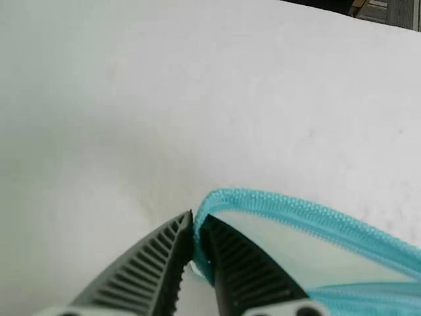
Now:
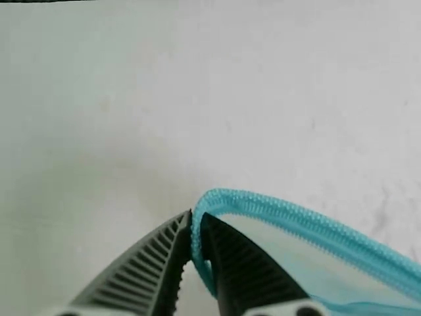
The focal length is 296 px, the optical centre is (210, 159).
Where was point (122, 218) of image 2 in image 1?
[104, 189]
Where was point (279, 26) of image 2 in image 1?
[294, 28]
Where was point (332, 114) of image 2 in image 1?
[329, 125]
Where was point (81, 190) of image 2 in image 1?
[66, 153]
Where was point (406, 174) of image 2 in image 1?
[386, 193]
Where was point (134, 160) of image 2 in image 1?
[126, 132]
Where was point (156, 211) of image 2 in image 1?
[141, 188]
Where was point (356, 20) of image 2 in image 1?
[368, 38]
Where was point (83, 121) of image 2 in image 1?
[78, 82]
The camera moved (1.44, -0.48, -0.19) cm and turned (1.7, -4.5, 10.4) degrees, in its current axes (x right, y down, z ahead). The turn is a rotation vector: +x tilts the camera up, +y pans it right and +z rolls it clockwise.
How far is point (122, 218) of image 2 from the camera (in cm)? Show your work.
Same point in image 1: (104, 189)
Lens distortion: small
Without the rotation = (104, 189) rotated by (-1.7, 4.5, -10.4) degrees = (137, 213)
Parallax in x = 137 - 122 = 15 px
Pixels from centre = 137 - 210 = -73 px
Depth = (focal length * move right - pixels from centre * move ahead) / parallax = (296 * 1.44 - (-73) * (-0.19)) / 15 = (426.24 - 13.87) / 15 = 412.37 / 15 = 27.5 cm
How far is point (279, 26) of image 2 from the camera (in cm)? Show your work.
Same point in image 1: (294, 28)
Lens distortion: small
Without the rotation = (294, 28) rotated by (-1.7, 4.5, -10.4) degrees = (294, 20)
Parallax in x = 294 - 279 = 15 px
Pixels from centre = 294 - 210 = 84 px
Depth = (focal length * move right - pixels from centre * move ahead) / parallax = (296 * 1.44 - 84 * (-0.19)) / 15 = (426.24 - (-15.96)) / 15 = 442.2 / 15 = 29.5 cm
